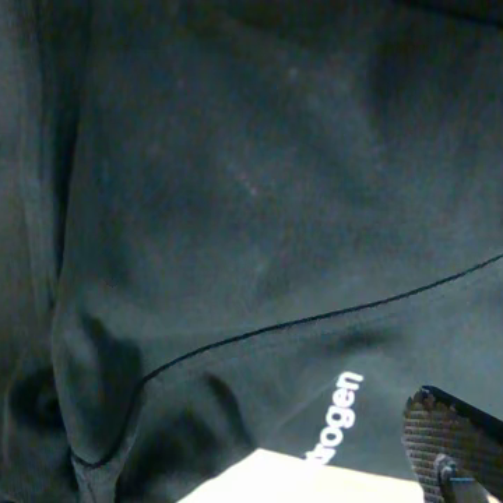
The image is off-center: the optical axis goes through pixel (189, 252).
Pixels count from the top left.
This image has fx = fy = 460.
Relative to the camera, where is the white logo? Axes are x right, y down, z forward; units are mm.
Answer: (62, 66, 185)
